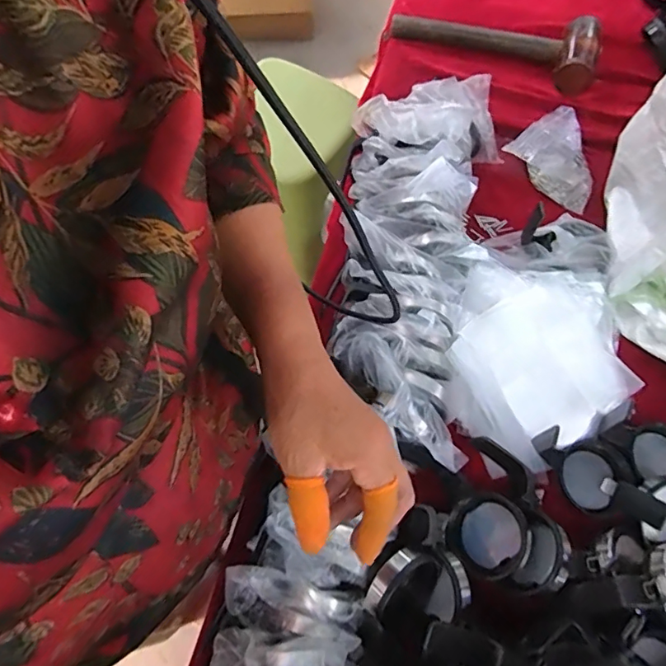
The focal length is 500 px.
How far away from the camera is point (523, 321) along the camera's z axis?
53.7 centimetres

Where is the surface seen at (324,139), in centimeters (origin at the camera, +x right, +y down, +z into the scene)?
(-2.0, -45.5, 117.9)

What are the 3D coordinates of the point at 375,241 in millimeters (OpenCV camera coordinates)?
(43, -92, 503)

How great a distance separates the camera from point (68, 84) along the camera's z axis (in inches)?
7.34

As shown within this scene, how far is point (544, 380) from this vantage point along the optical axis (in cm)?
51.4

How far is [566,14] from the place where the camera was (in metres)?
0.767

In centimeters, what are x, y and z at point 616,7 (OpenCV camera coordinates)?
(43.9, -50.4, 77.5)

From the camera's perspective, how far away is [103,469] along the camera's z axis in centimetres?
21.8

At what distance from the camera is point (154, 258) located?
7.63 inches

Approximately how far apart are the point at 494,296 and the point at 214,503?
14.36 inches

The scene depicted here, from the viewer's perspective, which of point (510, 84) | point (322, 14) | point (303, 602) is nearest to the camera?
point (303, 602)

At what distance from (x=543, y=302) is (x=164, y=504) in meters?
0.431

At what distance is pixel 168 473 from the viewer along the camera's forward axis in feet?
1.006

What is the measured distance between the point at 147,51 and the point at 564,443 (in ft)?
1.559

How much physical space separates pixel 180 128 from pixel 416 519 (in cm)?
37.3

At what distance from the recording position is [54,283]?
0.198m

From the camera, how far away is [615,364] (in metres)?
0.513

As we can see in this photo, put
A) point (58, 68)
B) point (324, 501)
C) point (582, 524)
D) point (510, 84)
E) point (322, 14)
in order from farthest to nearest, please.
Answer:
1. point (322, 14)
2. point (510, 84)
3. point (582, 524)
4. point (324, 501)
5. point (58, 68)

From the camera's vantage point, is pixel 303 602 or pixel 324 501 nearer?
pixel 324 501

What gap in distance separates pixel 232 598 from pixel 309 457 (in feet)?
0.558

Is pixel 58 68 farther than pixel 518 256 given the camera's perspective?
No

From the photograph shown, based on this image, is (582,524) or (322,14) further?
(322,14)
